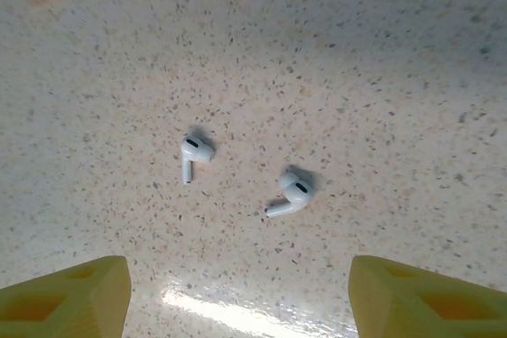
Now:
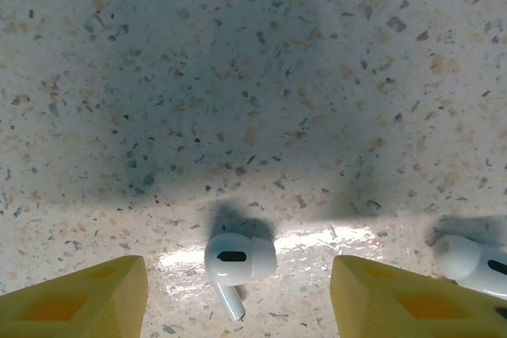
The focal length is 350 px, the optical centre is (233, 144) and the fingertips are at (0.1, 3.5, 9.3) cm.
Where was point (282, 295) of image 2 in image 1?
[210, 183]
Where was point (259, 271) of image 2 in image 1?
[200, 156]
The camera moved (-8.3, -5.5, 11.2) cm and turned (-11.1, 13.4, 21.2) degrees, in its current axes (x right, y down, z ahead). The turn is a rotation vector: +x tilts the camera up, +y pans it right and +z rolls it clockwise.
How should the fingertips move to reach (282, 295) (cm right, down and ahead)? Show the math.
In image 1: (210, 183)
Lens distortion: small
With the camera's turn undone = (210, 183) rotated by (11.1, -13.4, -21.2) degrees = (131, 138)
Shift in y = 138 − 295 = -157 px
Pixels from centre = 138 − 144 = -6 px
Depth = (focal length × move down − pixels from centre × move ahead) ÷ shift = (350 × (-5.5) − (-6) × 11.2) ÷ (-157) = (-1925 − (-67.2)) ÷ (-157) = -1857.8 ÷ (-157) = 11.8 cm
Right of the camera = (x − centre x) × depth ÷ focal length = (282 − 233) × 11.8 ÷ 350 = 1.7 cm
Down from the camera = (y − centre y) × depth ÷ focal length = (295 − 144) × 11.8 ÷ 350 = 5.1 cm
From the fingertips = (right, down, depth) − fingertips = (1.7, 5.1, 11.8) − (0.1, 3.5, 9.3) = (1.6, 1.6, 2.5) cm
Between the fingers? no
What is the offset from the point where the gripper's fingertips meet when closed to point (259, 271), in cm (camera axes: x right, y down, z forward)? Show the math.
In image 1: (200, 156)
Lens distortion: small
With the camera's turn undone = (200, 156) rotated by (11.1, -13.4, -21.2) degrees = (109, 115)
Shift in y = 115 − 271 = -156 px
Pixels from centre = 115 − 144 = -29 px
Depth = (focal length × move down − pixels from centre × move ahead) ÷ shift = (350 × (-5.5) − (-29) × 11.2) ÷ (-156) = (-1925 − (-324.8)) ÷ (-156) = -1600.2 ÷ (-156) = 10.3 cm
Right of the camera = (x − centre x) × depth ÷ focal length = (259 − 233) × 10.3 ÷ 350 = 0.8 cm
Down from the camera = (y − centre y) × depth ÷ focal length = (271 − 144) × 10.3 ÷ 350 = 3.7 cm
From the fingertips = (right, down, depth) − fingertips = (0.8, 3.7, 10.3) − (0.1, 3.5, 9.3) = (0.7, 0.2, 1.0) cm
Between the fingers? maybe
